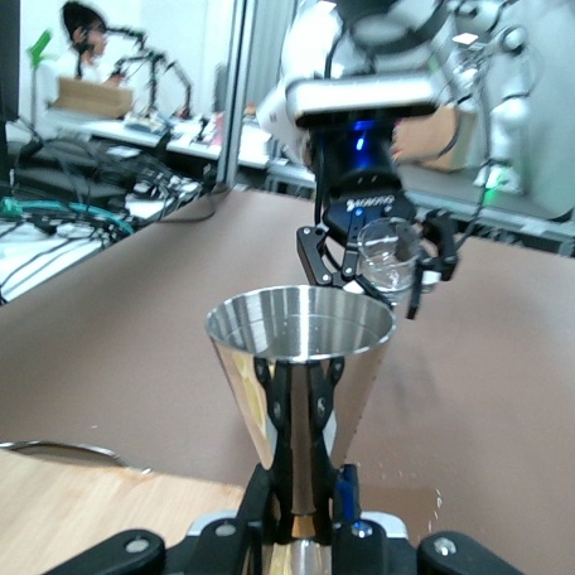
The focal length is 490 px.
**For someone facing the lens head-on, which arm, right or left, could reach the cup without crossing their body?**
left

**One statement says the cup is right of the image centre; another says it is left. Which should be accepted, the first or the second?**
the first

